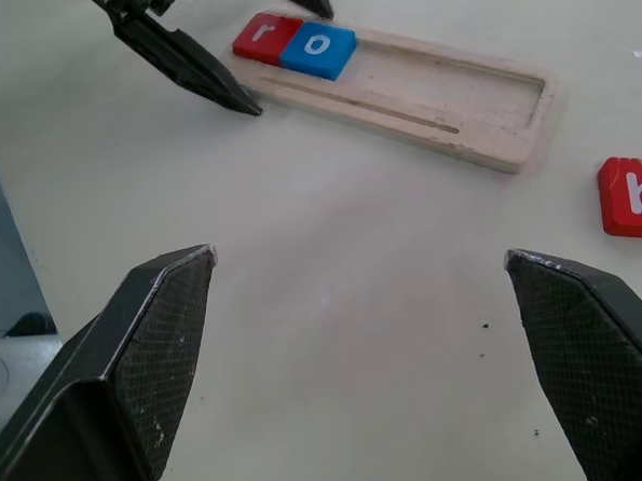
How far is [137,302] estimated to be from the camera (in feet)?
0.222

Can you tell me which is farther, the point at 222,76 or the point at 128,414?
the point at 222,76

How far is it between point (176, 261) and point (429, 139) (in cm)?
14.1

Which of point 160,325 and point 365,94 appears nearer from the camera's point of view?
point 160,325

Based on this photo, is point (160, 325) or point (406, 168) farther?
point (406, 168)

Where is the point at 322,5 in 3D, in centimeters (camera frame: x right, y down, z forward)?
(0.1, -12.9, 23.2)

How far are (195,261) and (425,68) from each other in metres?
0.171

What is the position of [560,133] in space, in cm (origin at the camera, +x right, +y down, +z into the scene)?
(10.3, -4.6, 18.2)

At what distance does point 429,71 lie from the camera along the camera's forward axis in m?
0.211

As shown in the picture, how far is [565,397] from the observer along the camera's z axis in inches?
3.01

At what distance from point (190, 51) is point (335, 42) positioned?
7.3 cm

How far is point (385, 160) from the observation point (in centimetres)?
19.1

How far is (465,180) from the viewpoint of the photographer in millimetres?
180

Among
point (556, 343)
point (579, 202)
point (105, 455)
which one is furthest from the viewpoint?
point (579, 202)

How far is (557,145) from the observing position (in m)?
0.180

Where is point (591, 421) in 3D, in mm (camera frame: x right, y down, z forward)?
(44, 30, 69)

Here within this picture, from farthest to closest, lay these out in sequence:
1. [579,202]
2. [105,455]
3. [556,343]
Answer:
[579,202], [556,343], [105,455]

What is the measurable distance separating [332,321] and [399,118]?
10.2 cm

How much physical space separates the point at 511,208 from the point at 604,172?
1.50 inches

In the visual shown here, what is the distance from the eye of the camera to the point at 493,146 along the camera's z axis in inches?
7.13

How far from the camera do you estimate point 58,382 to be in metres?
0.055

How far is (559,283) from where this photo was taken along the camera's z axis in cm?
8.0

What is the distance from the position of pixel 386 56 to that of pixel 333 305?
13.8 centimetres
